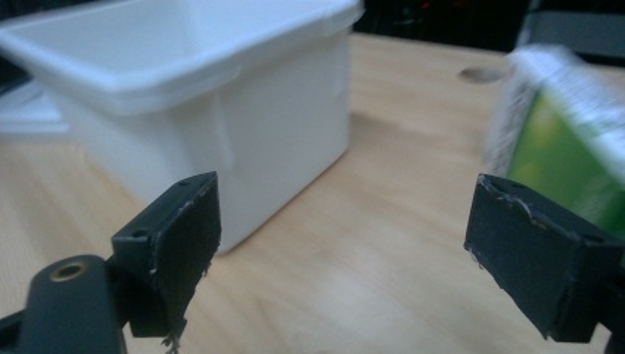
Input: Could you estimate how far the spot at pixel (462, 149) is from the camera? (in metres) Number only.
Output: 0.283
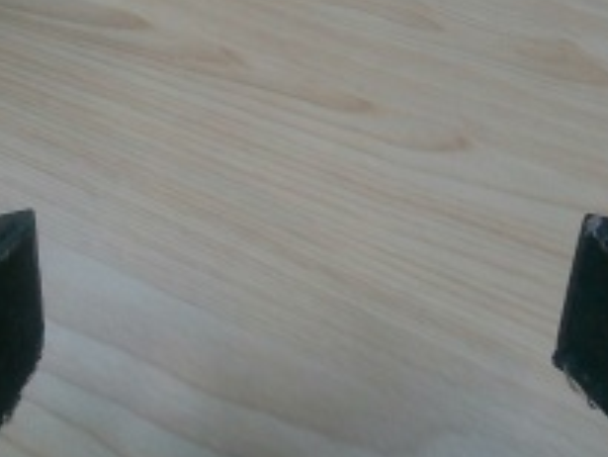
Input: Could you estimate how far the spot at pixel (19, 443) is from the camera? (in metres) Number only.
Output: 0.131
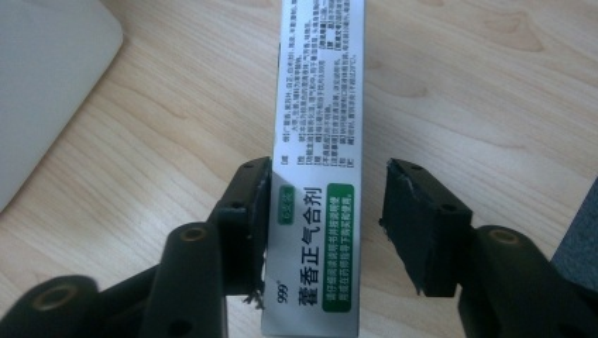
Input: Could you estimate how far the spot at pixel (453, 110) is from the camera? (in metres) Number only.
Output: 0.186
